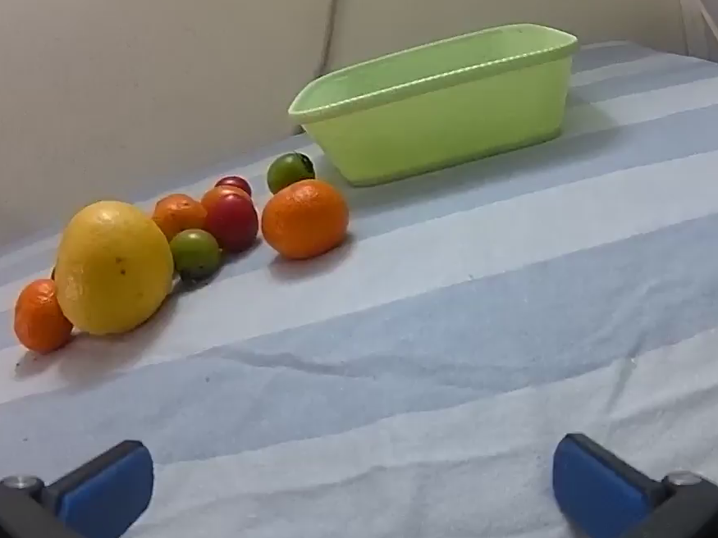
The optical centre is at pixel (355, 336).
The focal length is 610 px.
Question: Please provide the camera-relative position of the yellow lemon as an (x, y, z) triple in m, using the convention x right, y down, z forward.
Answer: (-0.111, -0.018, 0.272)

